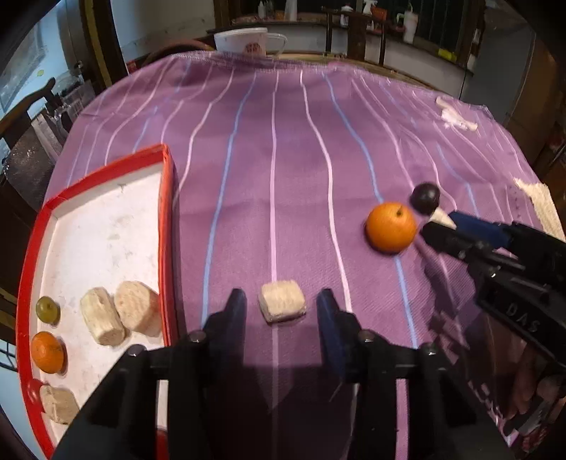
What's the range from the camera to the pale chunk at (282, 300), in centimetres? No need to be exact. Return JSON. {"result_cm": 11}
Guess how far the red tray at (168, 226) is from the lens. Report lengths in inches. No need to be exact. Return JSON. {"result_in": 5}
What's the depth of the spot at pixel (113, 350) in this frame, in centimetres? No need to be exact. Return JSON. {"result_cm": 10}
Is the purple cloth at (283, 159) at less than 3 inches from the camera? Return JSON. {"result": false}
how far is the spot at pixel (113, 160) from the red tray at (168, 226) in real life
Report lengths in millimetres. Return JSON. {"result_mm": 163}
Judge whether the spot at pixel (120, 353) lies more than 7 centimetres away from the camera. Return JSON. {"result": true}
